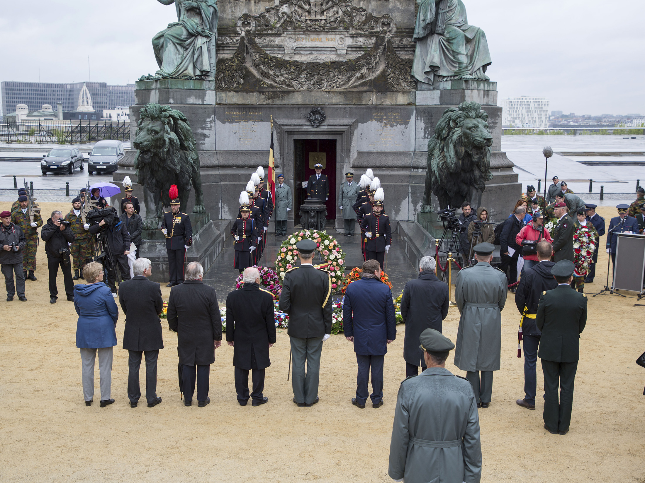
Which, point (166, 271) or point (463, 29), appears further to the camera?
point (463, 29)

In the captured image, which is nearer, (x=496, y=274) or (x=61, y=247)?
(x=496, y=274)

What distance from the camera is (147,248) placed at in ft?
42.1

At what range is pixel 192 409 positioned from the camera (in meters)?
6.89

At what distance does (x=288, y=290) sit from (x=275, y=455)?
181 centimetres

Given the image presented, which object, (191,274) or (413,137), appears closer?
(191,274)

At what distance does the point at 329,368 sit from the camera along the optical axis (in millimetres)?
8291

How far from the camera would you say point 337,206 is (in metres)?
17.8

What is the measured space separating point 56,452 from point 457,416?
383 centimetres

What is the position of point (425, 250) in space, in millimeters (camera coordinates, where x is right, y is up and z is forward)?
(2117, -190, 13425)

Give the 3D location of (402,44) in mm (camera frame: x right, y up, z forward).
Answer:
(2164, 5312, 17567)

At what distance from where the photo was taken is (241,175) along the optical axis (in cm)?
1752

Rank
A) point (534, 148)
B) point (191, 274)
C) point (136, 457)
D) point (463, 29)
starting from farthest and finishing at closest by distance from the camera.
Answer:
point (534, 148)
point (463, 29)
point (191, 274)
point (136, 457)

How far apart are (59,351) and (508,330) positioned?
6460 millimetres

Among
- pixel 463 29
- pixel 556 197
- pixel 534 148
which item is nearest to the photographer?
pixel 556 197

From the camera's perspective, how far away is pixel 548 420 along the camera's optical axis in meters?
6.40

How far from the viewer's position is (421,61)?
17324 mm

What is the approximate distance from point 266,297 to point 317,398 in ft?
4.17

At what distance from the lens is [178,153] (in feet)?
43.1

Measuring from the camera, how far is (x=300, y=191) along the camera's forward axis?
1890 centimetres

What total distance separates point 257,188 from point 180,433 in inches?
322

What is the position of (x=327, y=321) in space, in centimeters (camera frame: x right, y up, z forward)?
(5, -87, 704)

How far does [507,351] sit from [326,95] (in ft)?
34.2
